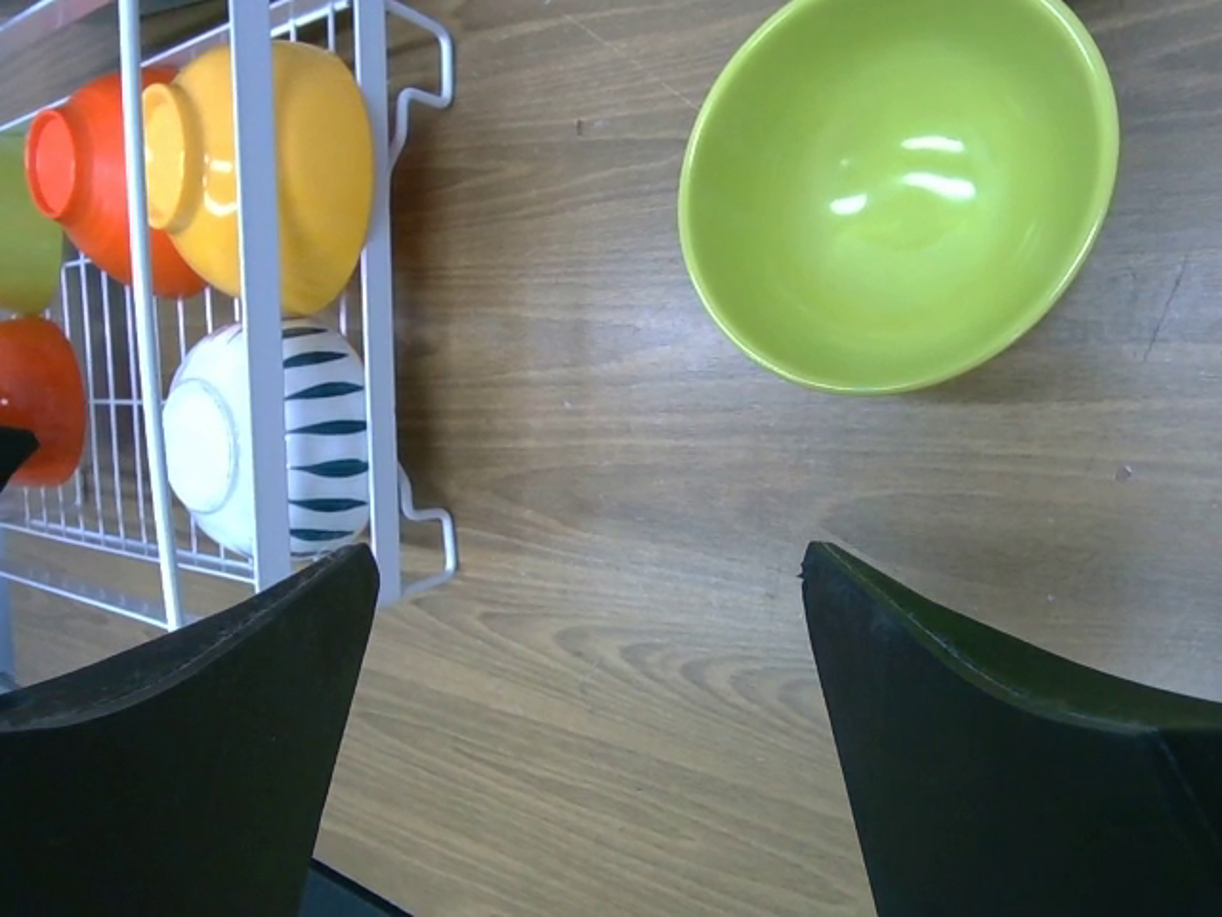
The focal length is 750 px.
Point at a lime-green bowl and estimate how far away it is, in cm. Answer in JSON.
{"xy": [898, 186], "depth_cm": 22.9}
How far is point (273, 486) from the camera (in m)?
0.275
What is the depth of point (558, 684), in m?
0.345
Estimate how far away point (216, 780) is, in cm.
9.1
